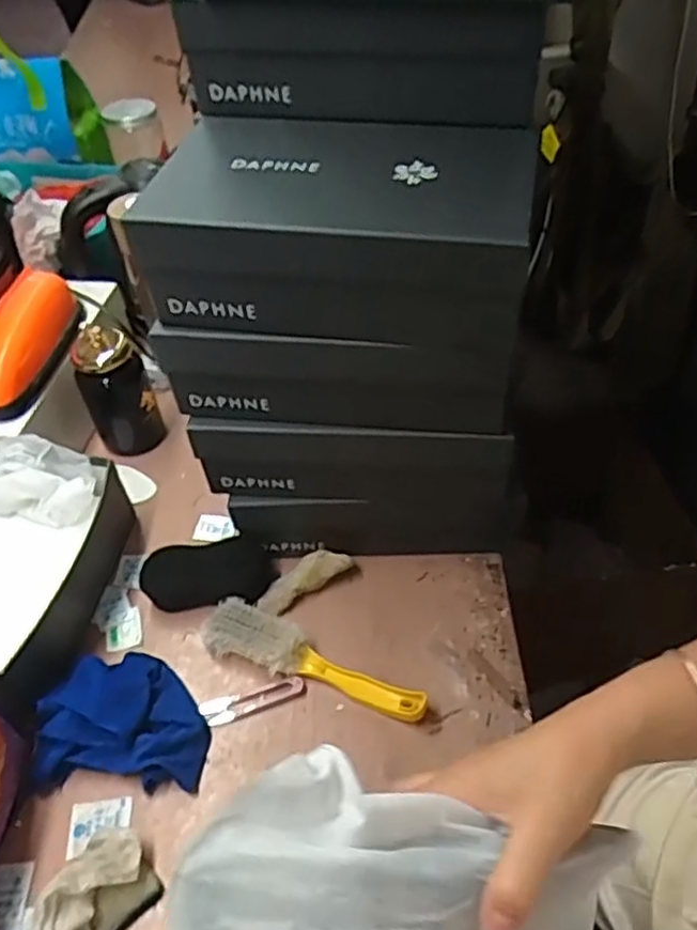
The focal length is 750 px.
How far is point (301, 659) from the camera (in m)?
0.689
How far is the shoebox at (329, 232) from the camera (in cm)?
61.8
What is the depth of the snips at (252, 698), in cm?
70.4
